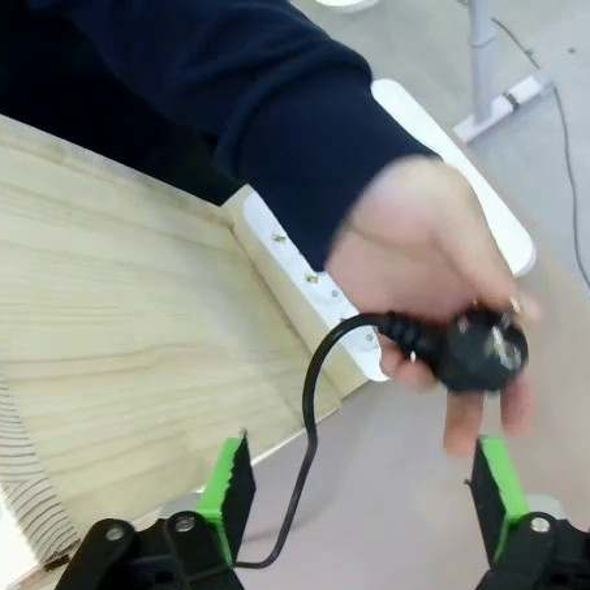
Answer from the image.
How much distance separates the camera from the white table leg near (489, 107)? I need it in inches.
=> 45.9
